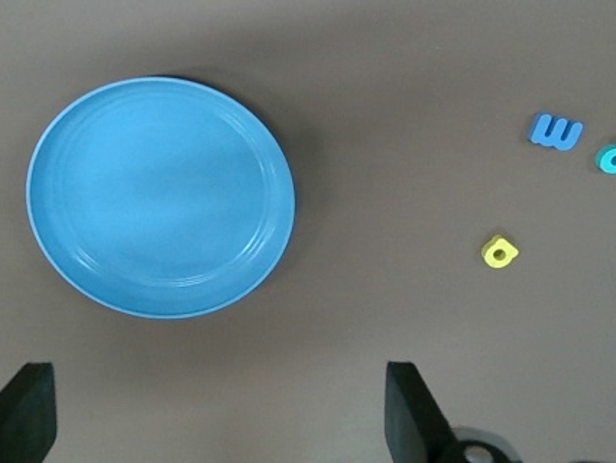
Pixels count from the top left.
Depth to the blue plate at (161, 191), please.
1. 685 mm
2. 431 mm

2

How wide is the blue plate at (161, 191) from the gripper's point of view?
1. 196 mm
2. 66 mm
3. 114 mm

1

